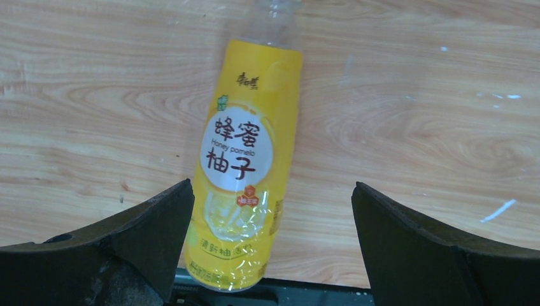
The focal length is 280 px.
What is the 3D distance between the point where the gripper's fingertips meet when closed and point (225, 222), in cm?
5.2

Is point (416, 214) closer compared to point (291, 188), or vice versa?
point (416, 214)

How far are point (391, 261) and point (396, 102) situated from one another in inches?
5.71

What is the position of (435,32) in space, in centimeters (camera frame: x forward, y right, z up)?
(19.2, 11.3, 8.6)

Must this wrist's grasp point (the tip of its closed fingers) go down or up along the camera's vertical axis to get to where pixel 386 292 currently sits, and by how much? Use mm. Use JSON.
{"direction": "down", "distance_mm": 35}

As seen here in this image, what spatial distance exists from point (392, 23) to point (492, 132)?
0.403 feet

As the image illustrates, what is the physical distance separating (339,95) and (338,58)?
0.088 feet

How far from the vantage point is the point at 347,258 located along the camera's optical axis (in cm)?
27.1

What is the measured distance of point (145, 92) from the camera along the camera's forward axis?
21.0 cm

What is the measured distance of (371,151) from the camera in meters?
0.23

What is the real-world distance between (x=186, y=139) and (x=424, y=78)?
191 mm

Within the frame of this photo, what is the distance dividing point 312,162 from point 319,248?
9.2cm

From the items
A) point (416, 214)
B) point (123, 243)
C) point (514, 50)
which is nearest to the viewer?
point (123, 243)

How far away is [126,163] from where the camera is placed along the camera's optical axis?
9.20 inches

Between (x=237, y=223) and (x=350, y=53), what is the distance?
0.469ft

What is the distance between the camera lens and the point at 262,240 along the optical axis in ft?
0.63

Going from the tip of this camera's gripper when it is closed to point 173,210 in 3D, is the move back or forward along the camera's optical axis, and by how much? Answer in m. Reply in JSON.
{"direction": "back", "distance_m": 0.030}

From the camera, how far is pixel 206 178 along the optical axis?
17.9cm

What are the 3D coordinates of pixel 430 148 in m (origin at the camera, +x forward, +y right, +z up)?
(0.226, 0.128, 0.006)

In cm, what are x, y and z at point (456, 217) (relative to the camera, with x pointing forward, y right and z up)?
(25.1, 16.8, -5.7)

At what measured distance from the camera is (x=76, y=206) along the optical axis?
0.25m

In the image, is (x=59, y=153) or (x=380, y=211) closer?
(x=380, y=211)

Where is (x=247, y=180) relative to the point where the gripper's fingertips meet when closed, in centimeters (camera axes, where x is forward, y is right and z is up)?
(2.3, -1.6, 0.2)

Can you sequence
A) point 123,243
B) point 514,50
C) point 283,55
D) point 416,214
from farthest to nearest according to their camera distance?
point 514,50
point 283,55
point 416,214
point 123,243

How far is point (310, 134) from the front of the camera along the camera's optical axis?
0.22 metres

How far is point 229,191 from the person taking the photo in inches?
6.87
